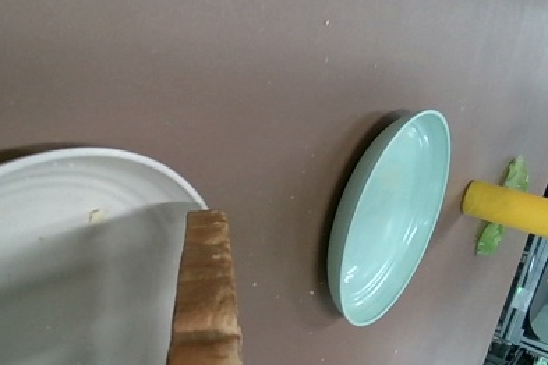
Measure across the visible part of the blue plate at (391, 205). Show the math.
Real size ≈ 19.6 cm
Opposite edges: (348, 319), (425, 112)
Size in the image = sqrt((425 - 348)^2 + (319 - 112)^2) = 221 px
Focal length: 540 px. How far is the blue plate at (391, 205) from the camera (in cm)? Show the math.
Distance from the camera = focal length * real size / size in the image = 540 * 19.6 / 221 = 47.9 cm
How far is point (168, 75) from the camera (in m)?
0.257
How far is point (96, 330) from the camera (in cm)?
27.1
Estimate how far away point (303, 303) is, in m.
0.452
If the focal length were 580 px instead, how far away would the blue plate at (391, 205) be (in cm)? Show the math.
Distance from the camera = focal length * real size / size in the image = 580 * 19.6 / 221 = 51.4 cm
